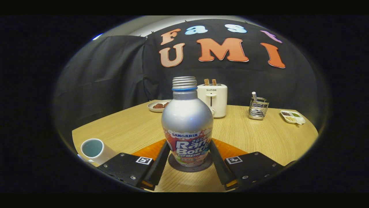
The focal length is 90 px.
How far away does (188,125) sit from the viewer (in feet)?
0.311

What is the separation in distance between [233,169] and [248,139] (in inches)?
8.32

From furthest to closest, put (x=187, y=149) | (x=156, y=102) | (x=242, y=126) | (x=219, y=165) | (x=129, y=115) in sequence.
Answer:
(x=156, y=102), (x=129, y=115), (x=242, y=126), (x=187, y=149), (x=219, y=165)

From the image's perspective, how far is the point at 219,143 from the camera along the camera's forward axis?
12.2cm

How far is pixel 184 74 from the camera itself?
0.717 metres

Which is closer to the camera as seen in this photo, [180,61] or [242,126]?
[242,126]

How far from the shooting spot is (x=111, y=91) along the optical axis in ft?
1.906

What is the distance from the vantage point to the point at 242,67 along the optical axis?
494 mm

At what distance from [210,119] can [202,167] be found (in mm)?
117

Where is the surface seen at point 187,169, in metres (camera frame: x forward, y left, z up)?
(0.141, 0.000, -0.131)

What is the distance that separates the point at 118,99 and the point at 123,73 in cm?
26.3

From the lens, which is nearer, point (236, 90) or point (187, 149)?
point (187, 149)

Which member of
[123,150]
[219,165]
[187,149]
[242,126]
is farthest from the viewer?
[242,126]

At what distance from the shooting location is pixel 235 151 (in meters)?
0.093

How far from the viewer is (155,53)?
724mm

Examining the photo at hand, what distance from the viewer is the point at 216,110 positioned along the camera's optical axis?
0.371 m

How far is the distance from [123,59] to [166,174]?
93.8 cm

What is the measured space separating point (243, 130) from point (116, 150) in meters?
0.399

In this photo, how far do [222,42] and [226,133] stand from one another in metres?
0.655

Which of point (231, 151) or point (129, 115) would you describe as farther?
point (129, 115)

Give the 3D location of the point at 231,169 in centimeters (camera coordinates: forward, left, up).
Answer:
(5.7, -3.9, -6.1)

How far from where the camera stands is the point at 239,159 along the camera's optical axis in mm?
70

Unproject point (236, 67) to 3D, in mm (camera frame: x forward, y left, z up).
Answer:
(516, -325, 306)
